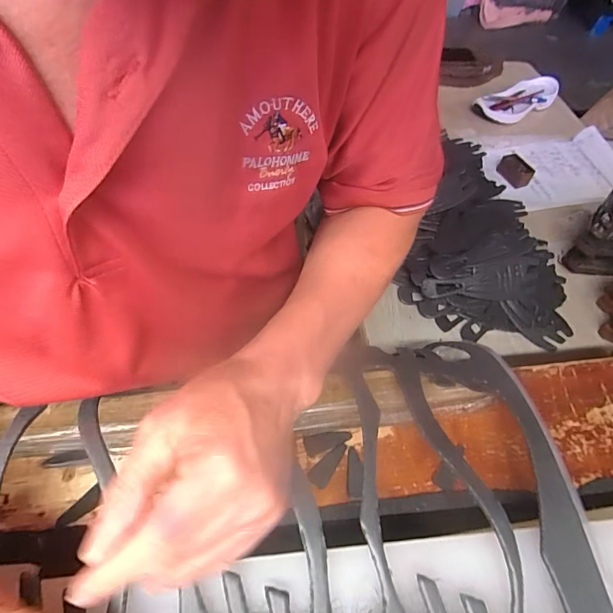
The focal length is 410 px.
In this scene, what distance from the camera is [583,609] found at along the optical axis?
0.773 ft

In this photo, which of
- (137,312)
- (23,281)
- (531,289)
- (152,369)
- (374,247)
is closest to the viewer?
(23,281)

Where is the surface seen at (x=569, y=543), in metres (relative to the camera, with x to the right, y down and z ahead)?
(0.161, 0.145, 0.253)

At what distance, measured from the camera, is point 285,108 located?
20.6 cm

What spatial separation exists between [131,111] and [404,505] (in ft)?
1.008

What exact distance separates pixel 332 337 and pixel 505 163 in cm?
77.4

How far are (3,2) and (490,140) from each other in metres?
1.016

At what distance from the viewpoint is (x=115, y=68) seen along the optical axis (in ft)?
0.480

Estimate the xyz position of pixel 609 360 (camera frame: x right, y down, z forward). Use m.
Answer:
(0.295, 0.052, 0.403)

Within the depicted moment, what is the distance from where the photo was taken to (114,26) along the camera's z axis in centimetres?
14.0

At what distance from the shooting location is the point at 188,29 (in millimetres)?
153

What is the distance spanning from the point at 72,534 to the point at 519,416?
0.334m

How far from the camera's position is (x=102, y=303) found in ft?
0.726

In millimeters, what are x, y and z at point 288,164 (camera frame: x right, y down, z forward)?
(-10, -79, 230)

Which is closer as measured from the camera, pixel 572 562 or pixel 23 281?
pixel 23 281

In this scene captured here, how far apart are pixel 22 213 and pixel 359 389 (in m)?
0.233

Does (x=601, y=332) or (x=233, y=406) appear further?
(x=601, y=332)

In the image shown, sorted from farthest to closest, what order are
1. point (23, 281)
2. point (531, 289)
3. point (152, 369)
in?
point (531, 289)
point (152, 369)
point (23, 281)

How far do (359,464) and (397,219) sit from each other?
0.198m

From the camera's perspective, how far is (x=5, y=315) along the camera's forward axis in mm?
210

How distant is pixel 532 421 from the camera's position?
0.305 meters

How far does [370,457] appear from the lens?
0.269m

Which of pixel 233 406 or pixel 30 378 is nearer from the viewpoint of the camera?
pixel 233 406
